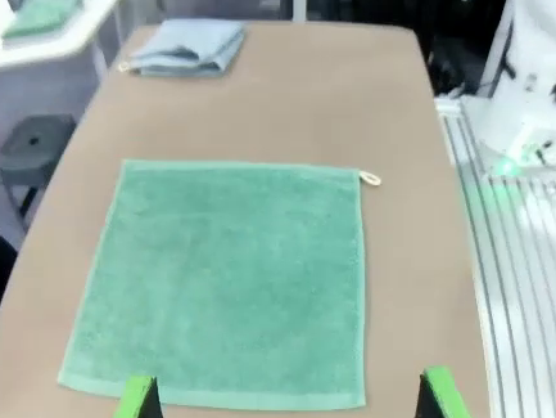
In the real world, how wide is the green towel at (226, 291)? (in millimeters) Reply in plain English.
=> 335 millimeters
Which is more close to camera, the greenish cloth at (43, 14) or the green towel at (226, 291)? Reply in plain English.
=> The green towel, I think.
